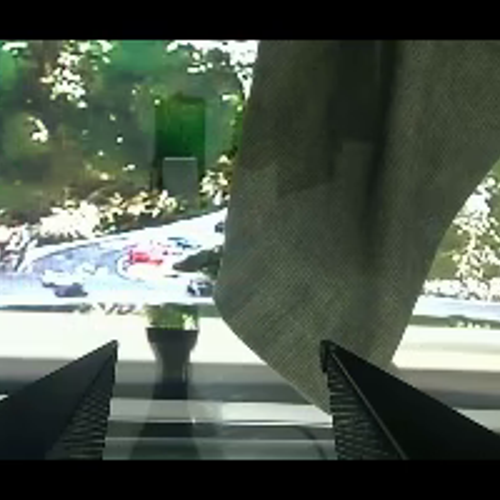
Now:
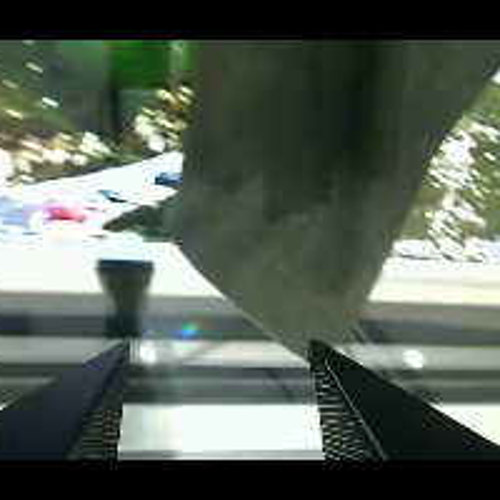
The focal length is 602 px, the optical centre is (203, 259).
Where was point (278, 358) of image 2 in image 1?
[313, 420]
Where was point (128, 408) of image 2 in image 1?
hidden
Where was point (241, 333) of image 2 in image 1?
[279, 396]
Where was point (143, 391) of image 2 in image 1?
[189, 448]
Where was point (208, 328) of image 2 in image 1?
[249, 390]
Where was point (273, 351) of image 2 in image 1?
[309, 412]
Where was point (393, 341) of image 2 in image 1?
hidden
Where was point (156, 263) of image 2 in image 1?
[202, 331]
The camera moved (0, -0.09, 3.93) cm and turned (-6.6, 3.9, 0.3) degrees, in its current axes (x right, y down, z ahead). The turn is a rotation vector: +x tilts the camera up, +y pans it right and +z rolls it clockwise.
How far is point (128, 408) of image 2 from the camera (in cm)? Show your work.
Same point in image 1: hidden, so can't triangulate
Depth by eye ≈ 31.7 cm
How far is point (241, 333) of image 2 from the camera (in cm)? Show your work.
Same point in image 1: (279, 396)
Lens distortion: small
Corrected for the turn = (279, 396) rotated by (6.6, -3.9, -0.3) degrees = (237, 324)
Parallax in y = 324 − 333 = -9 px, too small to triangulate
Depth by eye ≈ 30.8 cm
